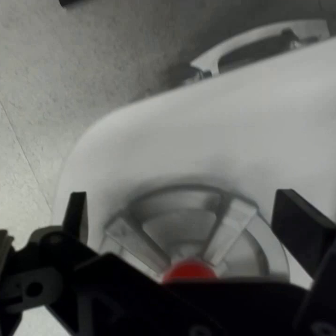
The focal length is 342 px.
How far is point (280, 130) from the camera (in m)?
0.214
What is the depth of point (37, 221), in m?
0.761
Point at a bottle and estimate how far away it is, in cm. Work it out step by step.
Location: (190, 270)
Edge pixels: (168, 271), (211, 269)
Size in the image = √((211 − 168)² + (271 − 269)²) = 43 px
Physical size ≈ 2.8 cm
Depth = focal length × physical size / size in the image = 342 × 2.8 / 43 = 22.3 cm
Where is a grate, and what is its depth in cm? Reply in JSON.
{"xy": [178, 198], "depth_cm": 22.4}
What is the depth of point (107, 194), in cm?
24.0
